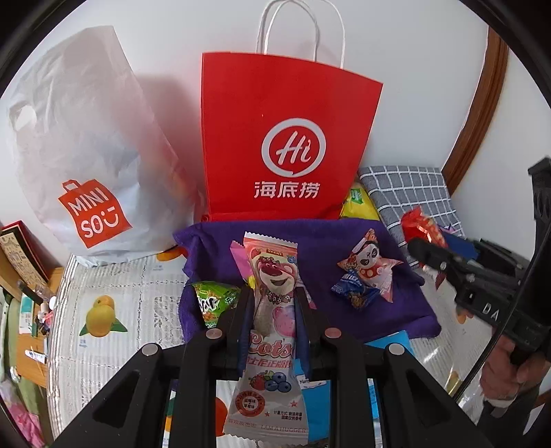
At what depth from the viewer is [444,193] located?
44.7 centimetres

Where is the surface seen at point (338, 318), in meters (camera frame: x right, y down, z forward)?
(0.090, 0.106, 0.260)

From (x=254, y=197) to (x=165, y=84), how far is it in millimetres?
228

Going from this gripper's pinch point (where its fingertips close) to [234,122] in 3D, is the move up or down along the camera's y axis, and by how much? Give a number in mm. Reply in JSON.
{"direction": "up", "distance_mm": 165}

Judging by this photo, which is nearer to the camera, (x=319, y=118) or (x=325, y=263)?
(x=319, y=118)

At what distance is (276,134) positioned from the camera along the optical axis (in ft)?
0.753

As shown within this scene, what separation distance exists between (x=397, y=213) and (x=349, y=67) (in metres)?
0.291

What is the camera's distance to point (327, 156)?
265 mm

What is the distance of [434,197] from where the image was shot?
43.2 centimetres

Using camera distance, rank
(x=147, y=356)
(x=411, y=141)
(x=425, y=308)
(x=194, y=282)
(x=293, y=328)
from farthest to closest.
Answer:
(x=411, y=141)
(x=425, y=308)
(x=194, y=282)
(x=293, y=328)
(x=147, y=356)

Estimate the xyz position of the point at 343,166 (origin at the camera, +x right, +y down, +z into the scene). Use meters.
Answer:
(0.106, -0.106, 0.284)

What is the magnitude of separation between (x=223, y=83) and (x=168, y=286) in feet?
0.855

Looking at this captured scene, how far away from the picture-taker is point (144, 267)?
0.910 feet

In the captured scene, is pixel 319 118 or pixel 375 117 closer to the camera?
pixel 319 118

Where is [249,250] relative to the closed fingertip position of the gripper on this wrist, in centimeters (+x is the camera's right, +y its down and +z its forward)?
(-1.3, -2.8, 0.2)

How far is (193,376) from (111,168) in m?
0.214

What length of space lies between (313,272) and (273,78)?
26.3cm

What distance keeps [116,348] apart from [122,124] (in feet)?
0.848

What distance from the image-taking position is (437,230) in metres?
0.143

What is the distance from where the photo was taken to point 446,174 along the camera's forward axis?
47.8cm

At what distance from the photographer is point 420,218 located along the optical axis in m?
0.147

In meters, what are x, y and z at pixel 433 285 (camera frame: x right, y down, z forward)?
(0.315, 0.090, 0.315)

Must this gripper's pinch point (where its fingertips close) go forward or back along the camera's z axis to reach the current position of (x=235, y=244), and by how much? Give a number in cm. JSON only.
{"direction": "forward", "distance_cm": 14.3}

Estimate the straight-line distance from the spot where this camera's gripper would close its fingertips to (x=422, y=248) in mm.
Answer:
121

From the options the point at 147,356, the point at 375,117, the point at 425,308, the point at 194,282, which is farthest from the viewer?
the point at 375,117

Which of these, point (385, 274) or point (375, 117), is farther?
point (375, 117)

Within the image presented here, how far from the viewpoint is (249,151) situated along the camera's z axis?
0.787 ft
